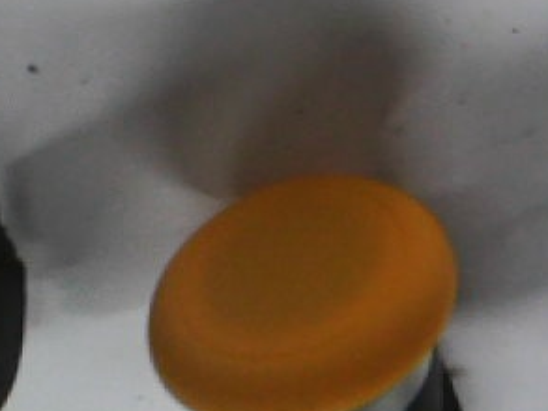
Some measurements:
Q: So how far is the point at [331, 316] from the point at [156, 258], in cm? A rough figure will do. Tell me briefly.
A: About 4 cm, straight-line.
Q: what depth is the point at [193, 148] at
Give it in cm. A rough figure will do. Tell me briefly.
A: About 13 cm from the camera.
Q: Estimate how far from the lens the point at [156, 258] is. Give it in cm. A rough figure will do. Tell me briefly.
A: About 14 cm.
Q: Give the depth of the point at [131, 83] relative to the camera. Give it in cm. A rough figure will do. Tell me briefly.
A: Depth: 12 cm.
Q: how far away is the point at [274, 30] from the point at [131, 83]
Give it in cm. A rough figure will do. Tell me briefly.
A: Best guess: 2 cm.
